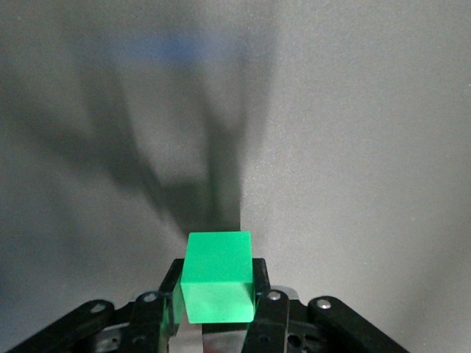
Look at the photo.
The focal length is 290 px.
For this image, determine the depth of the green cube. Tell me briefly.
Answer:
The camera is 13.5cm from the green cube.
is the green cube over 1.5cm wide
(Y/N)
Answer:
Y
